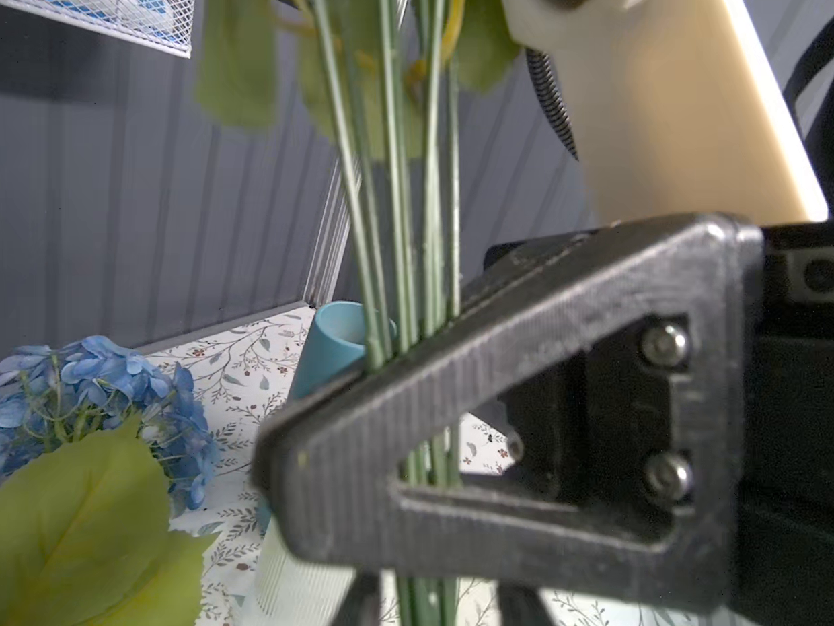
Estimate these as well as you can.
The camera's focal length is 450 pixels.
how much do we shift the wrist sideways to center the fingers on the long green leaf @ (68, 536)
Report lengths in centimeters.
The lateral move that lines the hand up with the long green leaf @ (68, 536) is 23.1cm to the left.

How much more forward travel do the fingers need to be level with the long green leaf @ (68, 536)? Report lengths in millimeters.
The forward offset of the long green leaf @ (68, 536) from the gripper's fingertips along the tool axis is 138mm.

